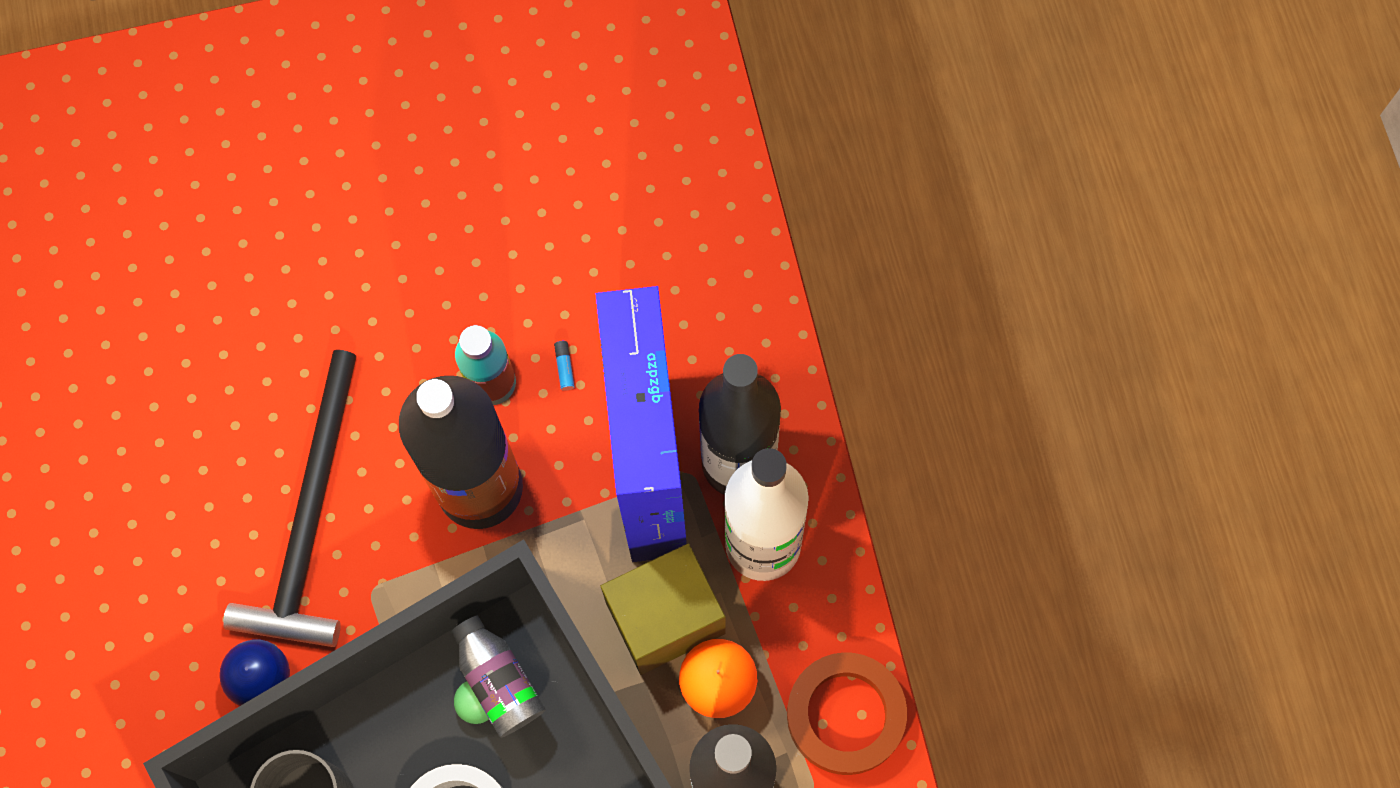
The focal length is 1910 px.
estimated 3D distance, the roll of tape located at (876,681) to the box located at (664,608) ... 0.22 meters
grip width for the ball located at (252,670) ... 0.06 meters
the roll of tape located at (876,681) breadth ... 0.11 meters
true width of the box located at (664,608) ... 0.09 meters
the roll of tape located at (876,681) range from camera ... 1.85 meters
